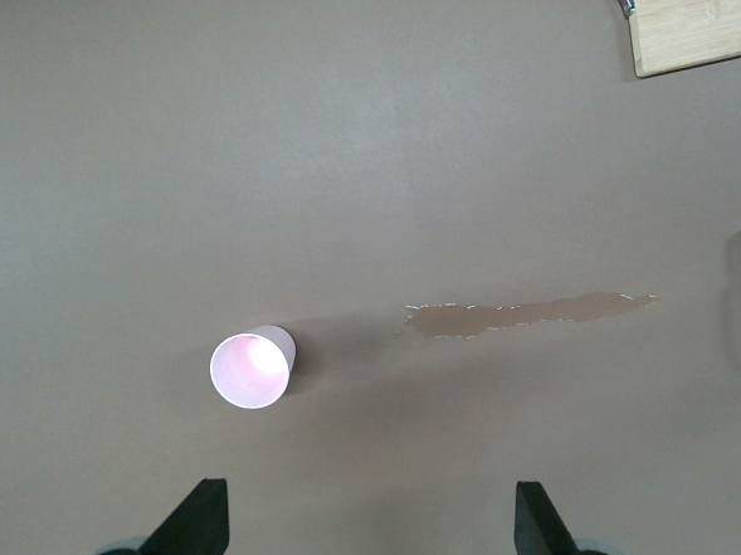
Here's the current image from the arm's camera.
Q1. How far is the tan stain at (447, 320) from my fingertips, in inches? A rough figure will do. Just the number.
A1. 15

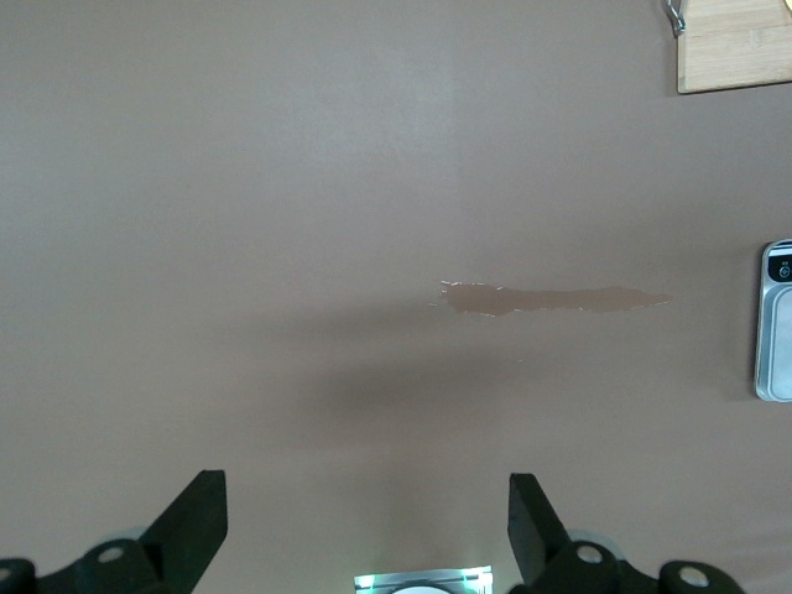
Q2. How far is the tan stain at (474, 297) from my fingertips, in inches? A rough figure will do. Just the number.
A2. 17

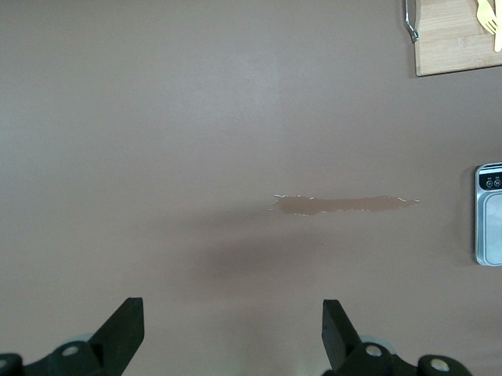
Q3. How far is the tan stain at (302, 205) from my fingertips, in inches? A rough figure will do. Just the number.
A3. 17

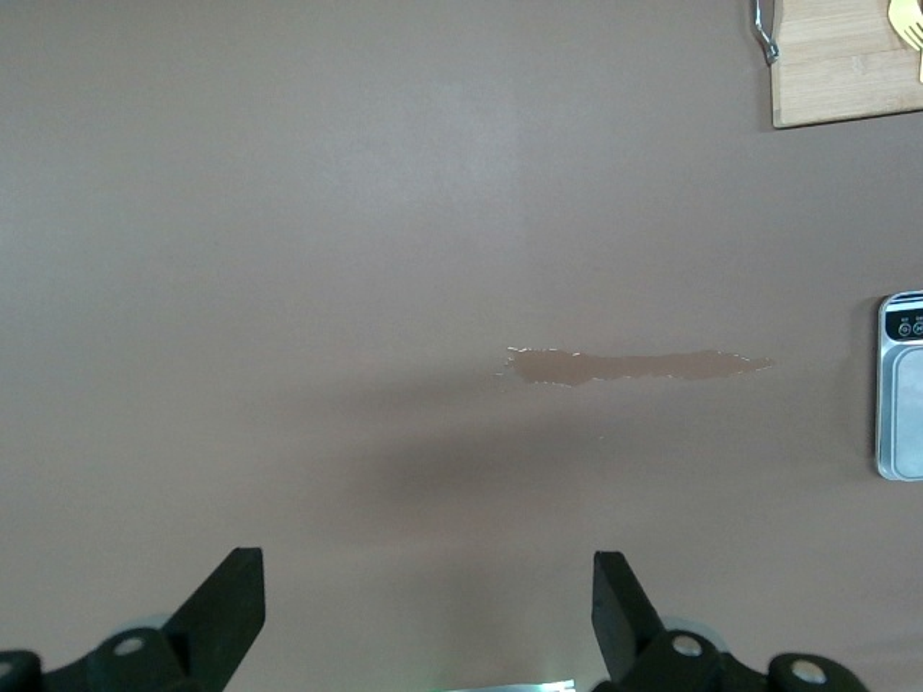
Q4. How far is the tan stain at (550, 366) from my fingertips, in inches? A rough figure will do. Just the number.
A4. 17

